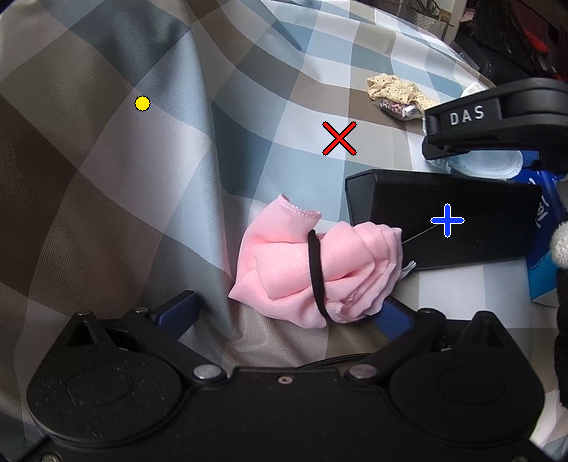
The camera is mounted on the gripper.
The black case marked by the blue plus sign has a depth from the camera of 142 mm.
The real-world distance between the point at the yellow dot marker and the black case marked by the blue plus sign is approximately 192 mm.
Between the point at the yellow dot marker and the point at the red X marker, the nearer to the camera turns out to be the point at the yellow dot marker.
